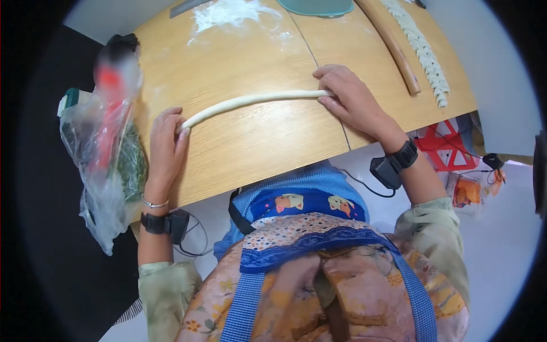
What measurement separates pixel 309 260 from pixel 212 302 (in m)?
0.124

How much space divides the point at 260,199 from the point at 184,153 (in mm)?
205

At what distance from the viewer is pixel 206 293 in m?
0.153

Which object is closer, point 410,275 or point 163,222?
point 410,275

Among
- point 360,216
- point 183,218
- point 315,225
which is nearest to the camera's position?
point 315,225

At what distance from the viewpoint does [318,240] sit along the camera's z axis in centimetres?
20.8

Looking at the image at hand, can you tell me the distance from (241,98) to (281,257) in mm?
265

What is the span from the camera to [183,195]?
0.313 meters

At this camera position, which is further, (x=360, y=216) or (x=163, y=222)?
(x=360, y=216)

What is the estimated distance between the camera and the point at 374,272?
145 mm

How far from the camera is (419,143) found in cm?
91.8

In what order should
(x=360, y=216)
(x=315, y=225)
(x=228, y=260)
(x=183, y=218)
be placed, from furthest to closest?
(x=360, y=216) > (x=183, y=218) > (x=315, y=225) > (x=228, y=260)

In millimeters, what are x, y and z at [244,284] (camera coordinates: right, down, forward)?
(-42, 127, 171)

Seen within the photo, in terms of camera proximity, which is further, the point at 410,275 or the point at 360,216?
the point at 360,216

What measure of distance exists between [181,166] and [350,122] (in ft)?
1.057

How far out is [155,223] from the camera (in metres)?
0.253

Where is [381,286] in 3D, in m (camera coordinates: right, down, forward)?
(0.101, 0.112, 0.128)

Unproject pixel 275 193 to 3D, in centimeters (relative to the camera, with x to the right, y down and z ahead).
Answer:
(-1.4, 4.3, 42.0)

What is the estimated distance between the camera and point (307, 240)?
21.2 cm

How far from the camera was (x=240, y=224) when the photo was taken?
0.387 meters

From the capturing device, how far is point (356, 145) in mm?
297

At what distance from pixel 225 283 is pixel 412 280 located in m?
0.224

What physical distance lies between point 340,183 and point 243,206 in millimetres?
268
